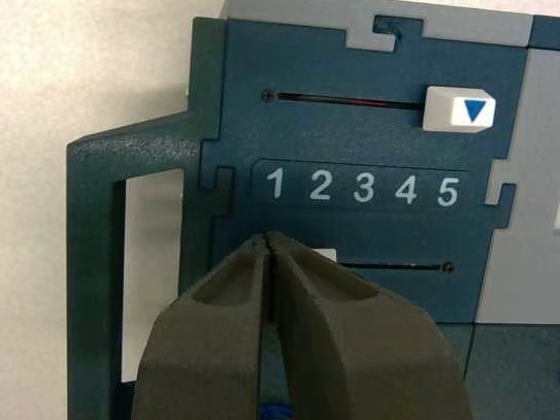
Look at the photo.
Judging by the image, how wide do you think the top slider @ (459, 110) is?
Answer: 1.3 cm
